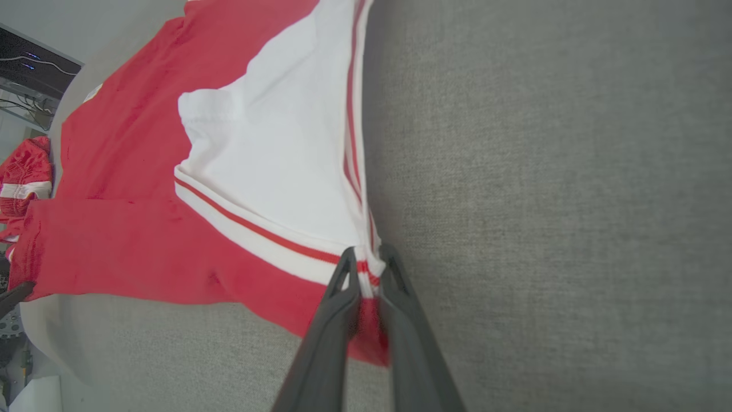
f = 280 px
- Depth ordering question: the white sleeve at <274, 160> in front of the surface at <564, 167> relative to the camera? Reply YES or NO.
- NO
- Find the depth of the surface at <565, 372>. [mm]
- 91 millimetres
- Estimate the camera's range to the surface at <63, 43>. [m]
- 0.731 metres
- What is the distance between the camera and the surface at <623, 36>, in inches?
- 3.9 inches
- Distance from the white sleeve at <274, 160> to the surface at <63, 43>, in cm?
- 106.4 centimetres
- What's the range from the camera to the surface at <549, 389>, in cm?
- 9.3 centimetres
